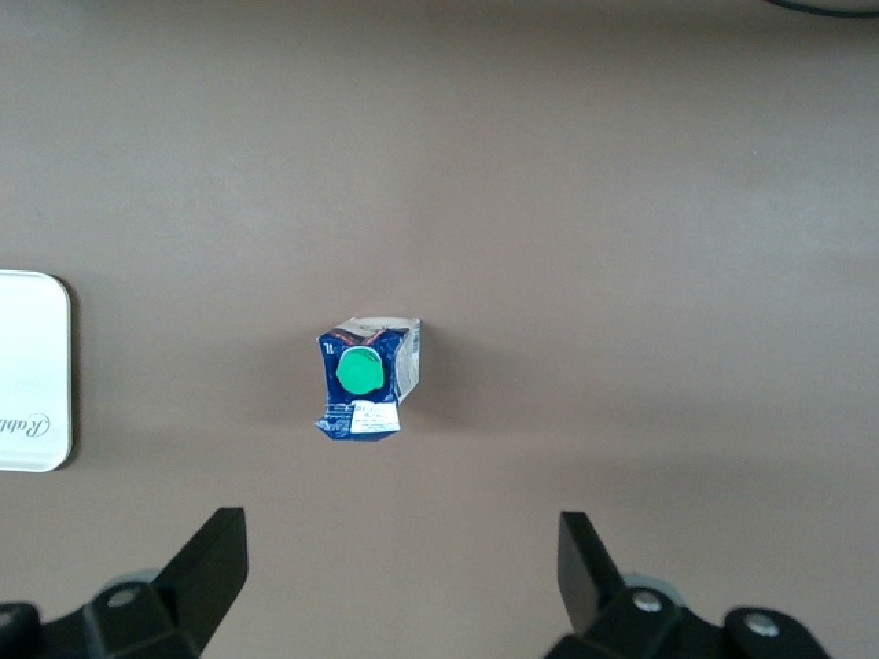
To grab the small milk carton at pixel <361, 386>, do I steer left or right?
Left.

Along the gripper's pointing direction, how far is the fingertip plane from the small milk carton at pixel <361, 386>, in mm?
Approx. 226 millimeters.

